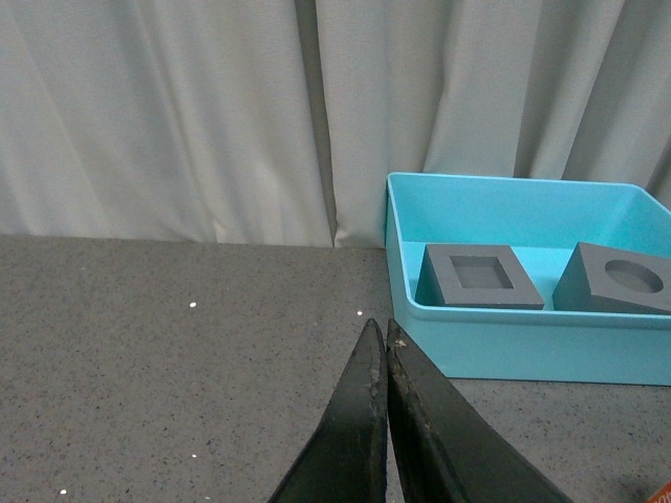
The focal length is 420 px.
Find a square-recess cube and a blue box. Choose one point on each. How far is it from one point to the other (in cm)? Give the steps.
Square-recess cube: at (459, 275), depth ≈ 40.3 cm
Blue box: at (417, 209), depth ≈ 53.9 cm
Difference in the image plane ≈ 8.0 cm
Depth difference = 53.9 - 40.3 = 13.6 cm
Distance = sqrt(difference in the image plane^2 + depth difference^2) = sqrt(8.0^2 + 13.6^2) = 15.8 cm
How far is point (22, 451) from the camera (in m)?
0.326
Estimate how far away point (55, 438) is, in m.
0.336
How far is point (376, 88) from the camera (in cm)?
42.5
